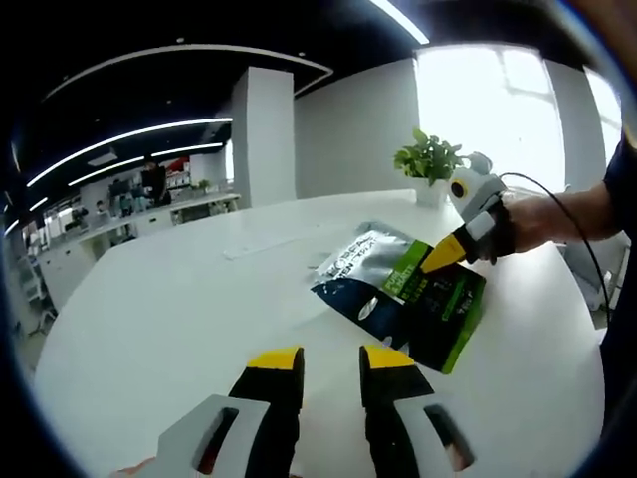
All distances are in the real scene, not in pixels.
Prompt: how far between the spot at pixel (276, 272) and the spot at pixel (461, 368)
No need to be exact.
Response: 1 foot.

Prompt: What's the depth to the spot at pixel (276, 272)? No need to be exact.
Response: 1 foot.

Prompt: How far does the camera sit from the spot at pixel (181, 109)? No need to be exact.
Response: 8 feet.

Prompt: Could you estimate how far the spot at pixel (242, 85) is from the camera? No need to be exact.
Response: 7 feet.

